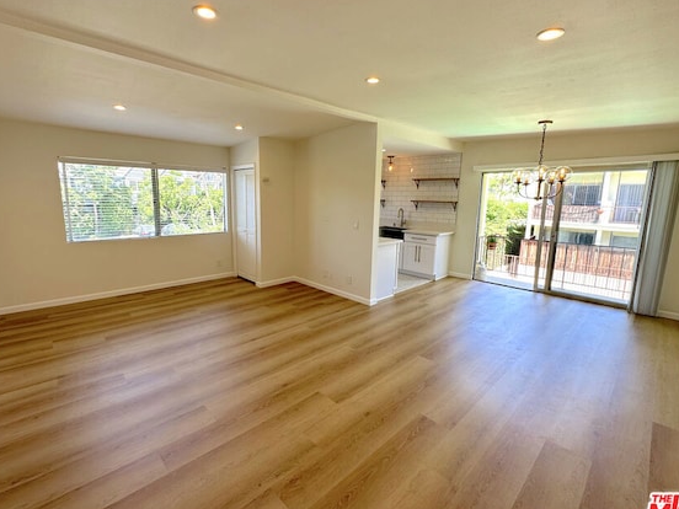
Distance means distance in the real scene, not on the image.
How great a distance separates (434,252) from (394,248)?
1.38 m

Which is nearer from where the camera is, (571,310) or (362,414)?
(362,414)

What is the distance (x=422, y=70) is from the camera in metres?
2.54

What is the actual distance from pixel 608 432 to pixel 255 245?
4.71 meters

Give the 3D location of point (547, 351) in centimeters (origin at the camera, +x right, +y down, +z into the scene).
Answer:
(211, 98, 347)

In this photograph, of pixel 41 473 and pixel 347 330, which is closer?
pixel 41 473

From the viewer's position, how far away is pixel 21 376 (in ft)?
8.40

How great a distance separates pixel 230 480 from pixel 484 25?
2.91 m

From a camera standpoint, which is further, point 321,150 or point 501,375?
point 321,150

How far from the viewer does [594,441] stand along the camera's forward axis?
88.0 inches

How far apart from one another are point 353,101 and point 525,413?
3.17 meters

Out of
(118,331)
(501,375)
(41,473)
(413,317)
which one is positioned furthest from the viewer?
(413,317)

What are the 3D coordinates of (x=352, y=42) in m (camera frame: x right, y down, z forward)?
(0.08, -1.37, 2.04)

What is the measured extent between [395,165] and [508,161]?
7.13ft

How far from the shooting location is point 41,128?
3865mm

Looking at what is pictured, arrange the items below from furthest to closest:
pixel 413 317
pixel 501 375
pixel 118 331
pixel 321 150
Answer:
pixel 321 150
pixel 413 317
pixel 118 331
pixel 501 375

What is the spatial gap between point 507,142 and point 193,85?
4.96 m

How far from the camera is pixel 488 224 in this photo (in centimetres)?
617

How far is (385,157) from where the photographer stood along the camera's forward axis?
23.0 ft

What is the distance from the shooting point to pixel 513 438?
222 cm

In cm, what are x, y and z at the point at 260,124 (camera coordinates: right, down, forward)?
(-106, -172, 413)

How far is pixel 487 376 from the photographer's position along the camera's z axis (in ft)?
9.62

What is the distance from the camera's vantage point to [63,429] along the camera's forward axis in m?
2.03
